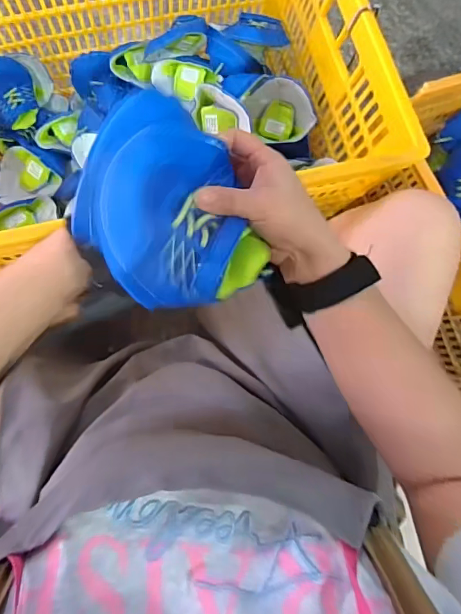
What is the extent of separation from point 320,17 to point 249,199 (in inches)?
20.72

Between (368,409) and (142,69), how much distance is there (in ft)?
2.35

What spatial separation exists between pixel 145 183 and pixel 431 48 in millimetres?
1070

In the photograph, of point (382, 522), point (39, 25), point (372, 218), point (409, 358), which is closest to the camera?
point (382, 522)

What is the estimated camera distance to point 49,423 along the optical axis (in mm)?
480

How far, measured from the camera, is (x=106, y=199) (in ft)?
0.87

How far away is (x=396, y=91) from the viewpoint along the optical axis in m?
0.52

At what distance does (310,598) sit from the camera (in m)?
0.24

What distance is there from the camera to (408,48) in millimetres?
985

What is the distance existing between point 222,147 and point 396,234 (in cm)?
29.9

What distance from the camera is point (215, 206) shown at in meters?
0.30

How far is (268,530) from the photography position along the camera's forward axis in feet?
0.89

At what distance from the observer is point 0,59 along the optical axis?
0.66 m

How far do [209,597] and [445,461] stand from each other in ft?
0.65

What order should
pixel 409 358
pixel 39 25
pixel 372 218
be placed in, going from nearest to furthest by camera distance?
pixel 409 358 < pixel 372 218 < pixel 39 25

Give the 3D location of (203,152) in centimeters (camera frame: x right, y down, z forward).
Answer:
(-2.2, -12.1, 30.0)

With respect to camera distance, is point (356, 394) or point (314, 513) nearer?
point (314, 513)

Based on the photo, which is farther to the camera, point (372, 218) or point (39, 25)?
point (39, 25)

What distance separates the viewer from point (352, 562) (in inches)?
10.05

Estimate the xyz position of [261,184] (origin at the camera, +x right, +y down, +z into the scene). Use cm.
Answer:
(2.1, -9.9, 31.3)

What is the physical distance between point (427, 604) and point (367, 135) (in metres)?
0.54

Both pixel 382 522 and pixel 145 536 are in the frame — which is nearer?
pixel 145 536

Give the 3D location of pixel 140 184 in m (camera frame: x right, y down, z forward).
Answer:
(-0.063, -0.086, 0.266)
